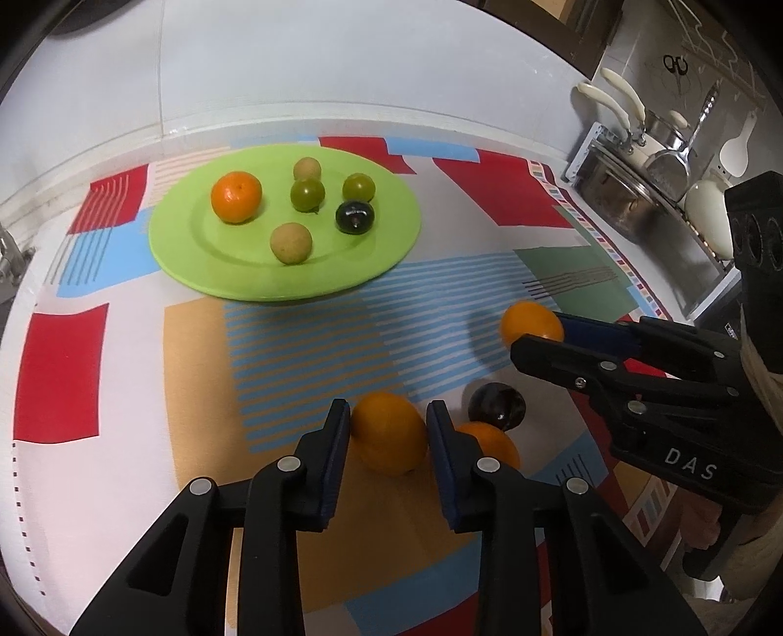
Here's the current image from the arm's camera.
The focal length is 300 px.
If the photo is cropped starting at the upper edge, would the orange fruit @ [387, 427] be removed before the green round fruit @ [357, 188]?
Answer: No
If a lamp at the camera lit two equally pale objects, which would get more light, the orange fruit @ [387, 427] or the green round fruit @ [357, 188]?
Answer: The orange fruit
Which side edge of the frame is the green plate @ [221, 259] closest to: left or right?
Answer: Left
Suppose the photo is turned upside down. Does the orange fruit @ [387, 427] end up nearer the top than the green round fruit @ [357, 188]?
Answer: Yes
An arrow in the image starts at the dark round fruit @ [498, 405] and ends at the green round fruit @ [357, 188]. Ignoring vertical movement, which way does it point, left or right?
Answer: Left
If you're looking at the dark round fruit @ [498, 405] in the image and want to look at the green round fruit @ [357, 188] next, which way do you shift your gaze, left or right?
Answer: Left
